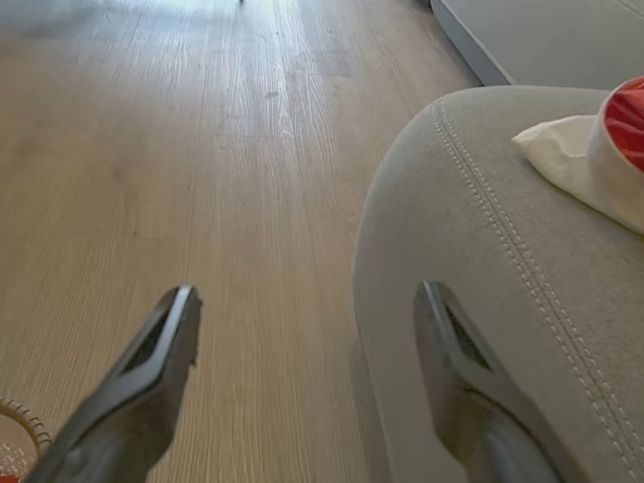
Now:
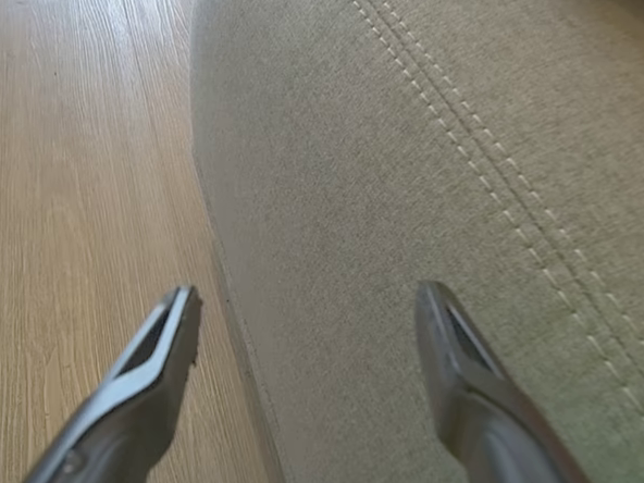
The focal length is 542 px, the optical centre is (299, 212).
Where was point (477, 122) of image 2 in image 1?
[563, 314]
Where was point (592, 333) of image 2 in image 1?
[616, 440]
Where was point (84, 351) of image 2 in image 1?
[251, 429]
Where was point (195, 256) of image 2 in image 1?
[337, 358]
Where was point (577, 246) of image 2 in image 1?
[612, 392]
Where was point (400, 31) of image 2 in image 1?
[522, 249]
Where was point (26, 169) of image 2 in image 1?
[218, 278]
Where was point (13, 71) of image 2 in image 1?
[213, 200]
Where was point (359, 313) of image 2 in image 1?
hidden
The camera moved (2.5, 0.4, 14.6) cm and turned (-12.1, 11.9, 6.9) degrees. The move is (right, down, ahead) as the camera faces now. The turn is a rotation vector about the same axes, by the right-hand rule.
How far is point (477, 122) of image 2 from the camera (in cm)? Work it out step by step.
Match in image 1: (563, 314)
Lens distortion: small
Corrected for the turn = (563, 314) rotated by (12.1, -11.9, -6.9) degrees = (435, 172)
Shift in y = 172 - 122 = 50 px
Pixels from centre = 172 - 212 = -40 px
Depth = (focal length × move down - pixels from centre × move ahead) / shift = (542 × 0.4 - (-40) × 14.6) / 50 = (216.8 - (-584)) / 50 = 800.8 / 50 = 16.0 cm
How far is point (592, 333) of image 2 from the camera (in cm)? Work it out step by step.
Match in image 1: (616, 440)
Lens distortion: small
Corrected for the turn = (616, 440) rotated by (12.1, -11.9, -6.9) degrees = (482, 273)
Shift in x = 482 - 592 = -110 px
Pixels from centre = 482 - 299 = 183 px
Depth = (focal length × move right - pixels from centre × move ahead) / shift = (542 × 2.5 - 183 × 14.6) / (-110) = (1355 - 2671.8) / (-110) = -1316.8 / (-110) = 12.0 cm
